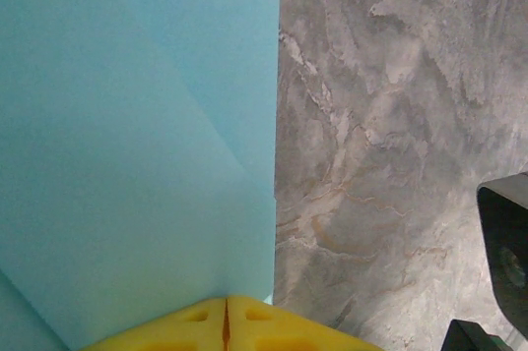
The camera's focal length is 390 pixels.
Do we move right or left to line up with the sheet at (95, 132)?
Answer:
It's left for the sheet at (95, 132).
